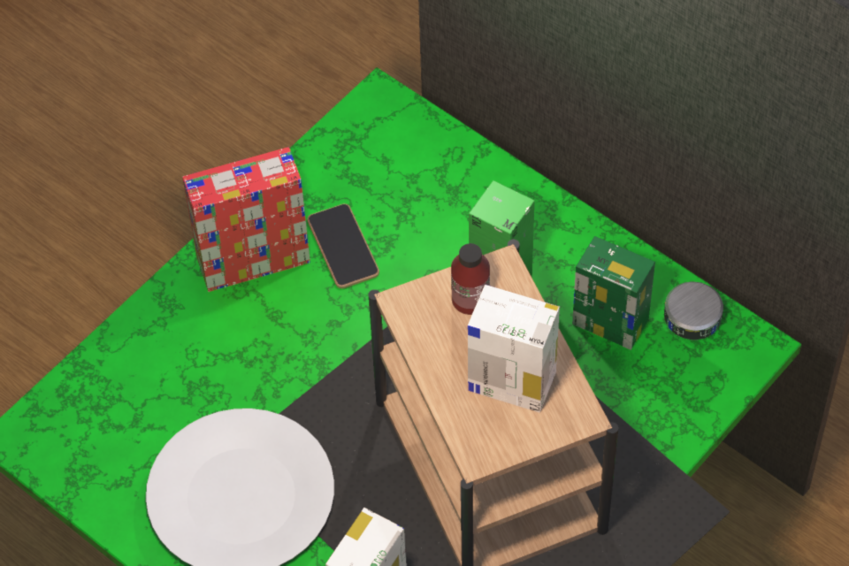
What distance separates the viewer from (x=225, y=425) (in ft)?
10.883

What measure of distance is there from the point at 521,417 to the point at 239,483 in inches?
19.22

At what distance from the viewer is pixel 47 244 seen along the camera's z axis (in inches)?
168.79

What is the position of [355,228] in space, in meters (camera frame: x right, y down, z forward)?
(-0.104, -0.083, 3.513)

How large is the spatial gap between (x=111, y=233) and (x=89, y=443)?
40.57 inches

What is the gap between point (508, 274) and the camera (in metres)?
3.126

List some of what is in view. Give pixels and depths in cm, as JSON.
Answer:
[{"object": "box", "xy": [248, 218], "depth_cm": 334.7}, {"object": "bottle", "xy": [469, 278], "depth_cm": 302.5}]

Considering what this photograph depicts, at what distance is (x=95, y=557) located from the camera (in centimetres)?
392.9

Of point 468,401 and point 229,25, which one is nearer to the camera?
point 468,401

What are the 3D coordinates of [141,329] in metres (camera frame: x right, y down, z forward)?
(-0.421, 0.069, 3.431)

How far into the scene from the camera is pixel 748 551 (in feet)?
12.830

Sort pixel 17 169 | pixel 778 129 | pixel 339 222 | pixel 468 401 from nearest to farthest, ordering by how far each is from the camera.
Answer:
pixel 468 401
pixel 778 129
pixel 339 222
pixel 17 169

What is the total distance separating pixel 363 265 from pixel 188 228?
0.898 meters

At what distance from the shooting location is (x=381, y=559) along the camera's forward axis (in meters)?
3.026

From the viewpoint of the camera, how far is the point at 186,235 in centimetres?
429.2

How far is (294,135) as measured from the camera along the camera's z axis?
4.415m

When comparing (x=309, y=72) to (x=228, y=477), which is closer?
(x=228, y=477)

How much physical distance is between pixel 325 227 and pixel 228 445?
15.70 inches
